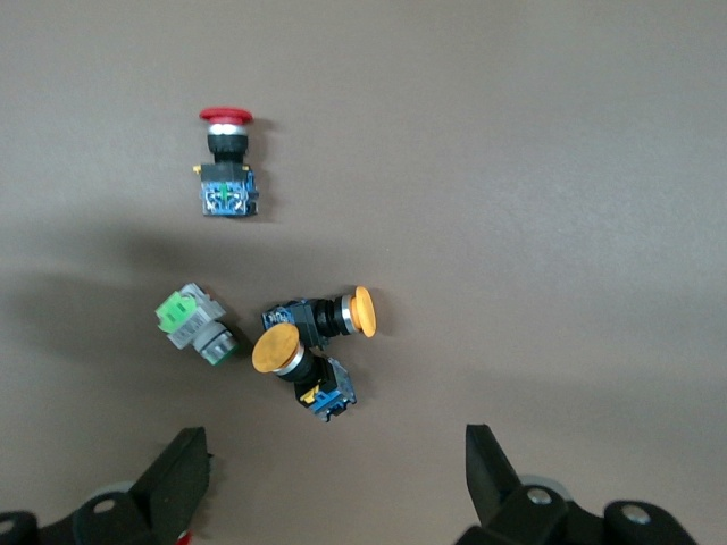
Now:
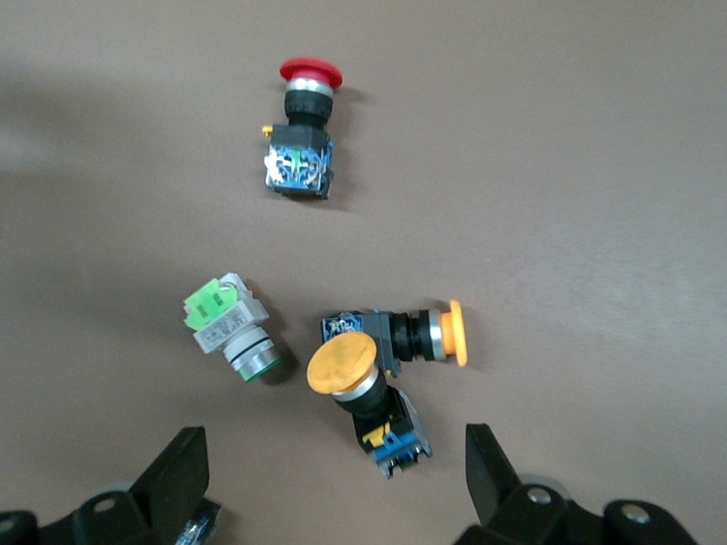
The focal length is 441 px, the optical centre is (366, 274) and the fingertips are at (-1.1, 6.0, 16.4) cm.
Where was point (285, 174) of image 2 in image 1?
[217, 203]
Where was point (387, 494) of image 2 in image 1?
[331, 432]
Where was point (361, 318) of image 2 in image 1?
[291, 310]
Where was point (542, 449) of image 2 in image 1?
[441, 387]
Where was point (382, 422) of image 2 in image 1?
[313, 385]
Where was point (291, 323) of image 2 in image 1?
[243, 315]
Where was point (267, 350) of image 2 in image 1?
[226, 340]
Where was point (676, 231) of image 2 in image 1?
[531, 211]
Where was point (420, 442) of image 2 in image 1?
[345, 395]
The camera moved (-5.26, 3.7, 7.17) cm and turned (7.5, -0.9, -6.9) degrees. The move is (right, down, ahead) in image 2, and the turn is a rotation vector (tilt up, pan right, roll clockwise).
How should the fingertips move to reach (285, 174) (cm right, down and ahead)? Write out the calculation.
Same point in image 1: (217, 203)
Lens distortion: small
Corrected for the turn = (217, 203) rotated by (-7.5, 0.9, 6.9) degrees = (233, 245)
Shift in y = 245 − 174 = 71 px
Pixels from centre = 245 − 274 = -29 px
Depth = (focal length × move down − pixels from centre × move ahead) ÷ shift = (441 × 3.7 − (-29) × 7.17) ÷ 71 = (1631.7 − (-207.93)) ÷ 71 = 1839.63 ÷ 71 = 25.9 cm
Right of the camera = (x − centre x) × depth ÷ focal length = (285 − 366) × 25.9 ÷ 441 = -4.8 cm
Down from the camera = (y − centre y) × depth ÷ focal length = (174 − 274) × 25.9 ÷ 441 = -5.9 cm
From the fingertips = (right, down, depth) − fingertips = (-4.8, -5.9, 25.9) − (-1.1, 6.0, 16.4) = (-3.7, -11.9, 9.5) cm
If I closed now, would that point be between the fingertips? no
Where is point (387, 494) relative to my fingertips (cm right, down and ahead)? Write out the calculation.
Same point in image 1: (331, 432)
Lens distortion: small
Corrected for the turn = (331, 432) rotated by (-7.5, 0.9, 6.9) degrees = (313, 495)
Shift in x = 313 − 387 = -74 px
Pixels from centre = 313 − 366 = -53 px
Depth = (focal length × move right − pixels from centre × move ahead) ÷ shift = (441 × (-5.26) − (-53) × 7.17) ÷ (-74) = (-2319.66 − (-380.01)) ÷ (-74) = -1939.65 ÷ (-74) = 26.2 cm
Right of the camera = (x − centre x) × depth ÷ focal length = (387 − 366) × 26.2 ÷ 441 = 1.2 cm
Down from the camera = (y − centre y) × depth ÷ focal length = (494 − 274) × 26.2 ÷ 441 = 13.1 cm
From the fingertips = (right, down, depth) − fingertips = (1.2, 13.1, 26.2) − (-1.1, 6.0, 16.4) = (2.3, 7.1, 9.8) cm
If I closed now, would that point be between the fingertips? no
